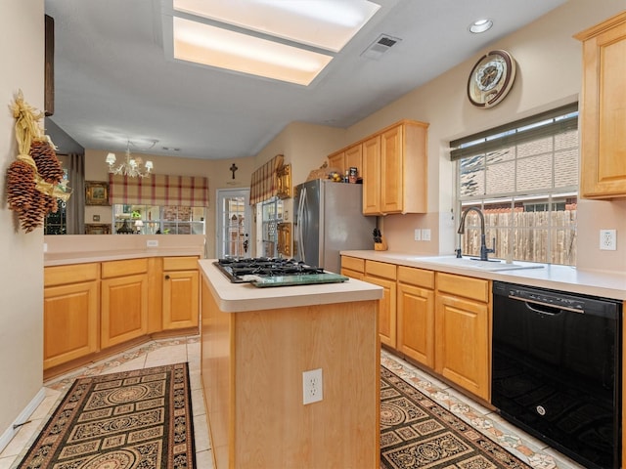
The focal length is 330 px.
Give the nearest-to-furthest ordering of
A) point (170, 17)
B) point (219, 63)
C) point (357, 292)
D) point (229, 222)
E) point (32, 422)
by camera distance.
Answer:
point (357, 292) → point (32, 422) → point (170, 17) → point (219, 63) → point (229, 222)

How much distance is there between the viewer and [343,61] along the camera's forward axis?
9.37 ft

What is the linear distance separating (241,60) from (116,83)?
1383 millimetres

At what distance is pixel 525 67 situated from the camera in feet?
7.83

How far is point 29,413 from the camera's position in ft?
6.30

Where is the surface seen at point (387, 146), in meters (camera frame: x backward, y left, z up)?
(-3.42, -0.78, 0.92)

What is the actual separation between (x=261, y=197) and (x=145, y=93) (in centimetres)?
250

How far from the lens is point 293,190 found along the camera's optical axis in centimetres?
449

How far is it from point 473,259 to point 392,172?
1150 millimetres

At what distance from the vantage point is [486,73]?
266cm

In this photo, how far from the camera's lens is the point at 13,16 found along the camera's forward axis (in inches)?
68.2

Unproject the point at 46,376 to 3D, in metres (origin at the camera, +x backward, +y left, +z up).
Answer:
(-2.36, 1.92, -1.03)

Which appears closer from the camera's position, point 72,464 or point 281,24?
point 72,464

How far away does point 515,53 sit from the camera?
2447mm

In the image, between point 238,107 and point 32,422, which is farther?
point 238,107

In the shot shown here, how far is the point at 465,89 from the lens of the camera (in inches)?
113

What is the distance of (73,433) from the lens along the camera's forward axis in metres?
1.77

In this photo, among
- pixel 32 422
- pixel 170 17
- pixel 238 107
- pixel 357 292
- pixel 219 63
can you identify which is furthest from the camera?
pixel 238 107

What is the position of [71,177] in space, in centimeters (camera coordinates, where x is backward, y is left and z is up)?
(-558, 411, 97)

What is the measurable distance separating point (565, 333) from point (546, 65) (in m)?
1.81

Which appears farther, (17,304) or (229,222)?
(229,222)

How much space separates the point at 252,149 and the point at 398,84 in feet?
11.3

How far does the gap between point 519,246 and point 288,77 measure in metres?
2.67
